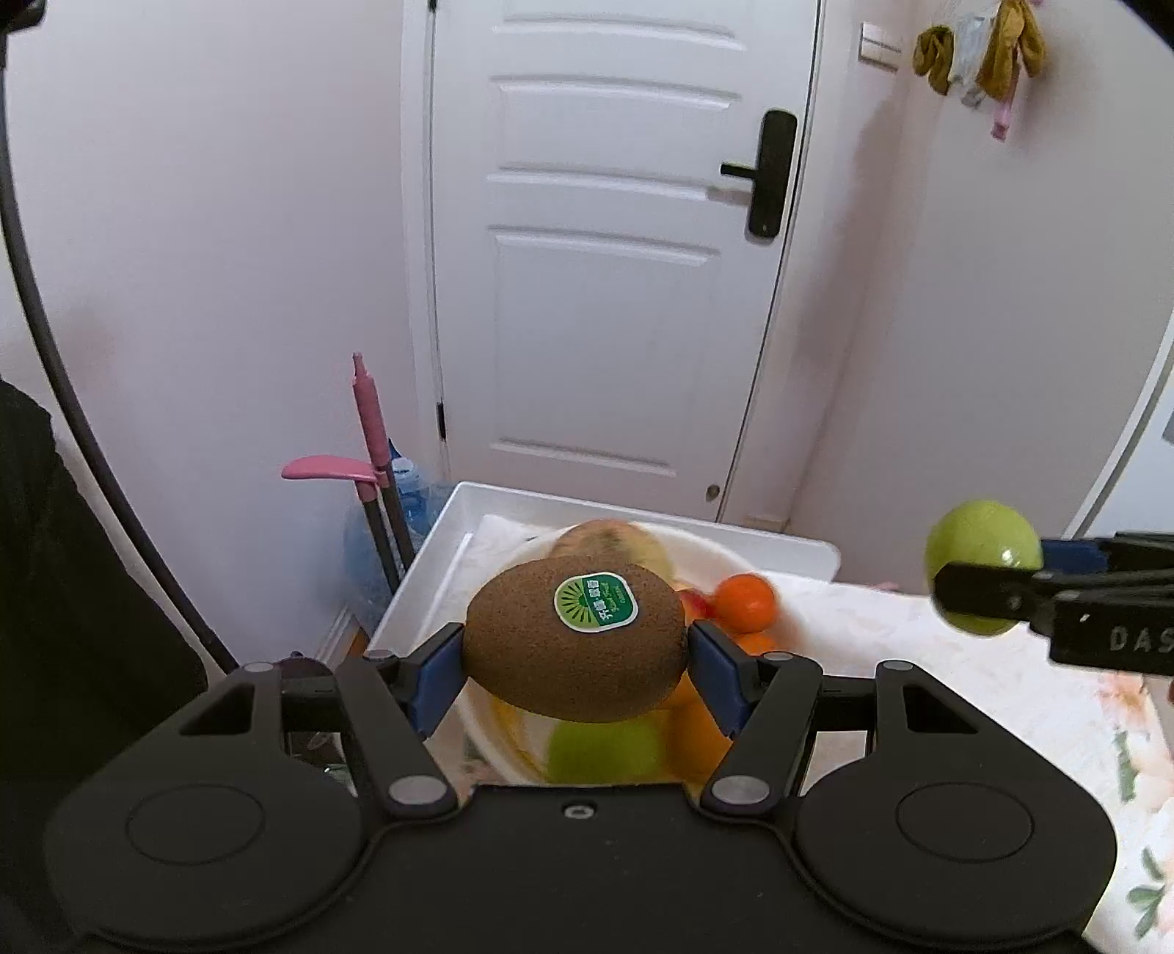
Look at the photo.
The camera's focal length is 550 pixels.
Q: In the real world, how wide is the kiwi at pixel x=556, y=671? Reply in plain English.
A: Measured across, the kiwi at pixel x=556, y=671 comes to 58 mm.
